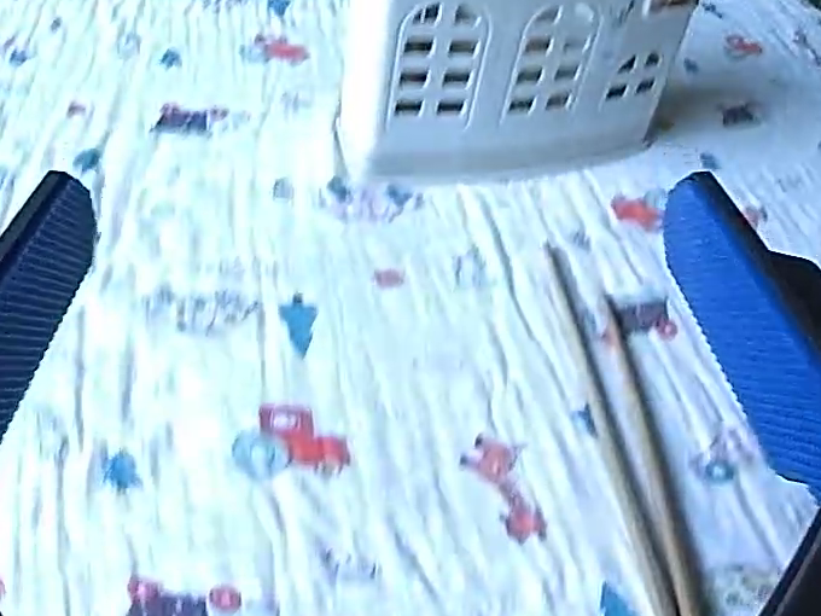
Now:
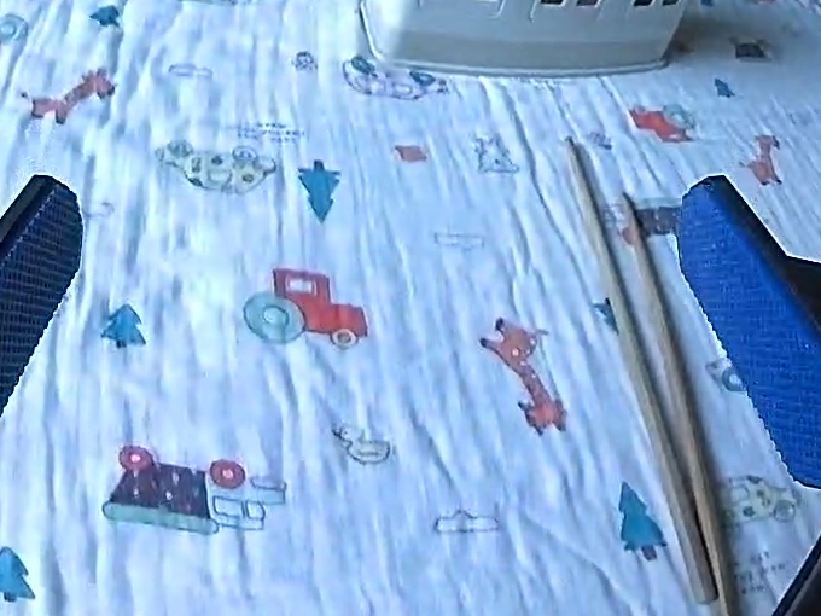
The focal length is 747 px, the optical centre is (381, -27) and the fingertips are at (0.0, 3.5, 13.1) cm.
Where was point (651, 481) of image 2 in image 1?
[632, 577]
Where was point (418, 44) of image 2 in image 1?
[391, 163]
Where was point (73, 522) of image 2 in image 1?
out of view
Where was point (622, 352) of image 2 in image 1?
[602, 455]
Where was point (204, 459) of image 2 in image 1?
[204, 587]
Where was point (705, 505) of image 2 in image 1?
[685, 595]
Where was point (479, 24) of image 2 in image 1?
[449, 139]
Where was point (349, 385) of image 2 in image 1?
[335, 512]
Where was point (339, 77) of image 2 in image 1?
[316, 204]
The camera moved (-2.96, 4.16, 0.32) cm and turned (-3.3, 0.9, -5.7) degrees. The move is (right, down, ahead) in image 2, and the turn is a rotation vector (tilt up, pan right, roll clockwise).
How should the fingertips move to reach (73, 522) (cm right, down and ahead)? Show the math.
Same point in image 1: out of view, so can't triangulate
Estimated depth ≈ 17.0 cm
Right of the camera ≈ -9.6 cm
Down from the camera ≈ 17.0 cm
Offset = (right, down, depth) - fingertips = (-9.6, 17.0, 17.0) - (0.0, 3.5, 13.1) = (-9.6, 13.5, 3.9) cm
Between the fingers? no
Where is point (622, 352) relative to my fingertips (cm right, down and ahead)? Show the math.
Same point in image 1: (602, 455)
Lens distortion: significant, but it mostly cancels in the depth
With the camera's turn undone = (602, 455) rotated by (3.3, -0.9, 5.7) degrees = (537, 412)
Disparity in x = 537 - 622 = -85 px
Pixels from centre = 537 - 381 = 156 px
Depth = (focal length · move right - pixels from centre · move ahead) / disparity = (747 · (-2.96) - 156 · 0.32) / (-85) = (-2211.12 - 49.92) / (-85) = -2261.04 / (-85) = 26.6 cm
Right of the camera ≈ 9.9 cm
Down from the camera ≈ 15.5 cm
Offset = (right, down, depth) - fingertips = (9.9, 15.5, 26.6) - (0.0, 3.5, 13.1) = (9.9, 12.0, 13.5) cm
Between the fingers? no
